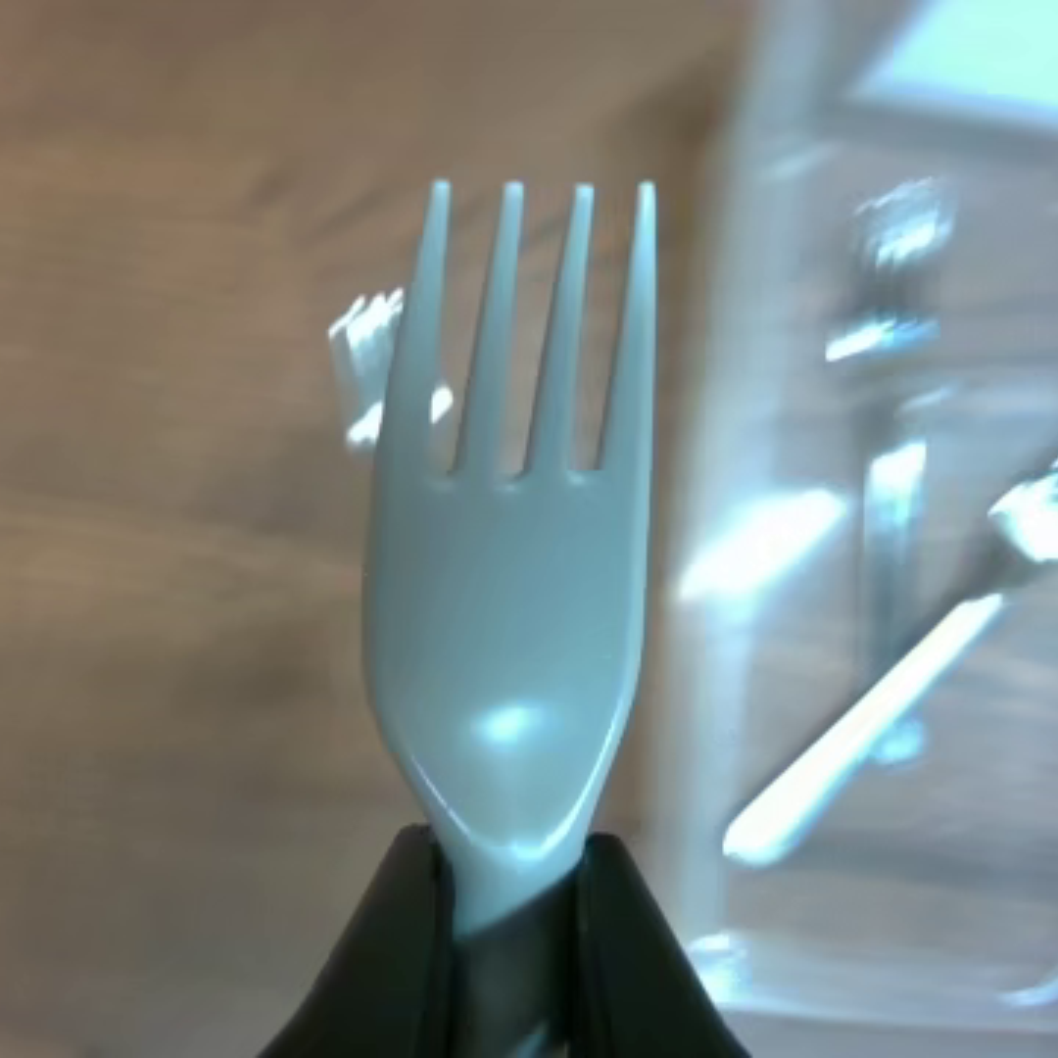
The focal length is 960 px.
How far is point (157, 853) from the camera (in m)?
0.295
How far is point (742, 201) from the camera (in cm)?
31.8
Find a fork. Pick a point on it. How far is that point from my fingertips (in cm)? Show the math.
Where the fingertips would meet: pixel (512, 870), depth ≈ 9.5 cm
Fork: pixel (506, 556), depth ≈ 9.5 cm
Forward = object depth - fingertip depth = 9.5 - 9.5 = 0.0 cm
Right of the fingertips ≈ -0.1 cm
Down from the fingertips ≈ -3.1 cm
Distance = sqrt(forward^2 + right^2 + down^2) = sqrt(0.0^2 + (-0.1)^2 + (-3.1)^2) = 3.1 cm
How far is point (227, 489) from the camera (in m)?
0.302
